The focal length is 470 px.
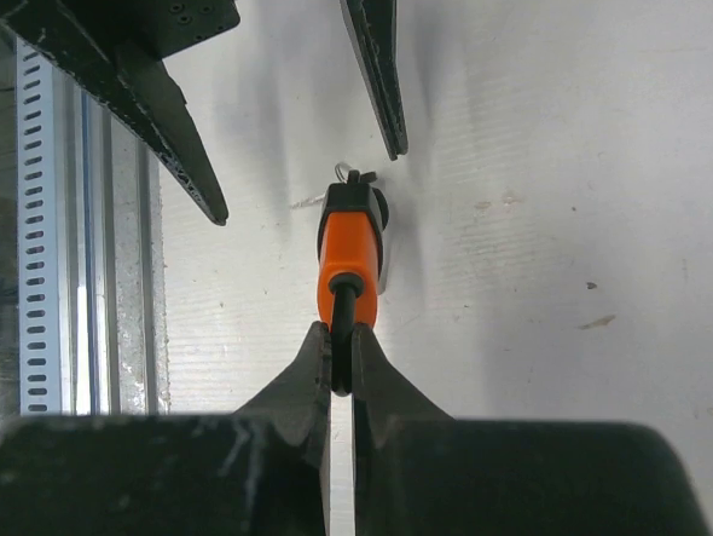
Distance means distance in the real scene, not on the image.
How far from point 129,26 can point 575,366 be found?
0.753ft

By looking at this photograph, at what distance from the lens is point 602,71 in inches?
8.42

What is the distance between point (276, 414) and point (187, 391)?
0.715ft

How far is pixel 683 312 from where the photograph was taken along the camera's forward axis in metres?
0.197

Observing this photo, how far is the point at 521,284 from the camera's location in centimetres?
21.8

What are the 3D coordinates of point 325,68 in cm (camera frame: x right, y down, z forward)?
(-1.7, -10.9, 25.8)

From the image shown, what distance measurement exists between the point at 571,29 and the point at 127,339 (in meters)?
0.298

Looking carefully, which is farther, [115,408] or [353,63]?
[115,408]

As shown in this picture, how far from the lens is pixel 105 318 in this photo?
0.298 m

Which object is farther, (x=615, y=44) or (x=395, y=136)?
(x=615, y=44)

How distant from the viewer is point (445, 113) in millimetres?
235

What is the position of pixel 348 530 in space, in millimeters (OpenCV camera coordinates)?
(-4, 134, 236)

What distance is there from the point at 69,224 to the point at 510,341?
0.948ft

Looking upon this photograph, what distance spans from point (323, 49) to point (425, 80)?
0.204 feet

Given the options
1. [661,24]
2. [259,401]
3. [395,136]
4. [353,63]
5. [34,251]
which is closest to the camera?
[259,401]

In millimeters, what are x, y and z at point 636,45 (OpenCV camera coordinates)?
(124, -98, 211)

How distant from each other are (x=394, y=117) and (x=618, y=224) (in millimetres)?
111

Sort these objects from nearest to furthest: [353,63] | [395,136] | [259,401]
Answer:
[259,401]
[395,136]
[353,63]

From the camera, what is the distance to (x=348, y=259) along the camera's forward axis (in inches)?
5.73

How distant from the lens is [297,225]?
25.7 cm

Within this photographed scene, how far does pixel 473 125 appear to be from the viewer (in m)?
0.231

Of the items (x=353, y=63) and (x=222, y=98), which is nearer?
(x=353, y=63)

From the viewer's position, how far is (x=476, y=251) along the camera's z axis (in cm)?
22.6
